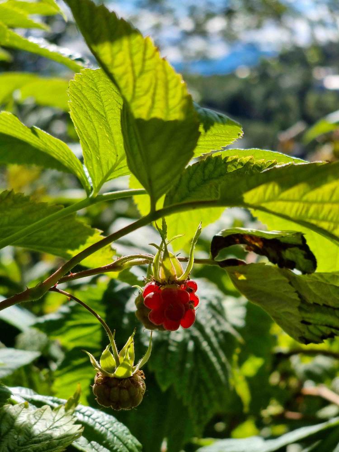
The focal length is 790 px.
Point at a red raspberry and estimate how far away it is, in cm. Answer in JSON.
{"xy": [171, 304], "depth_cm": 20.0}
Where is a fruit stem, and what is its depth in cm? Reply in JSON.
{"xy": [96, 316], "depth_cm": 20.8}
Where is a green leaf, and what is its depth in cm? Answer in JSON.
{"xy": [198, 357], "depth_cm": 31.6}
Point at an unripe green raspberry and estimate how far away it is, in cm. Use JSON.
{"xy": [119, 390], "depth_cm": 21.0}
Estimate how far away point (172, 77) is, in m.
0.173
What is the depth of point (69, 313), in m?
0.327
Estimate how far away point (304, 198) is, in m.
0.177
